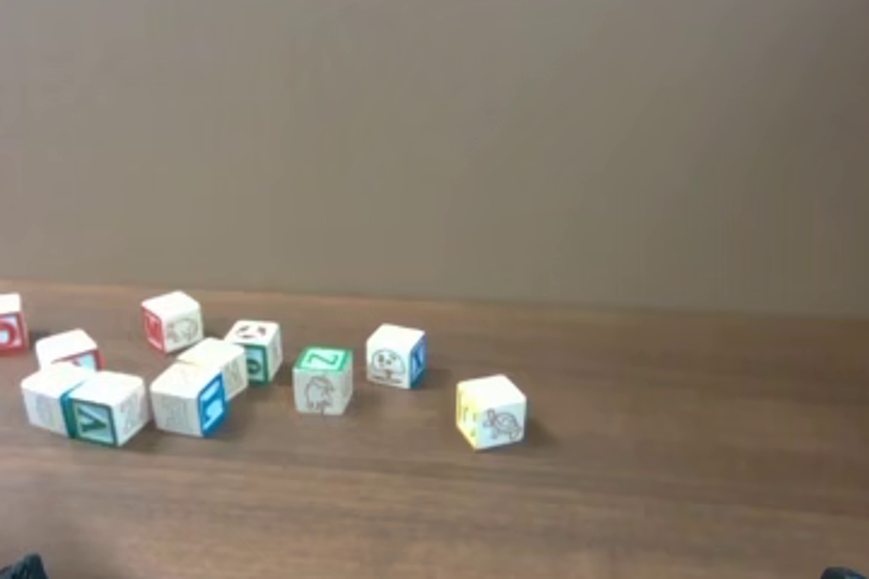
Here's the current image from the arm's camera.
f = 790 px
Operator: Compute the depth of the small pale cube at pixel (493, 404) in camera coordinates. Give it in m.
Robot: 0.442 m
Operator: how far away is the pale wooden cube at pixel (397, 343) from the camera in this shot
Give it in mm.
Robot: 504 mm
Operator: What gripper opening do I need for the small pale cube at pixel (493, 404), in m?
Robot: 0.039 m
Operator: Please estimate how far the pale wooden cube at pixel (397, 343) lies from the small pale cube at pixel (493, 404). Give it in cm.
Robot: 9.0 cm
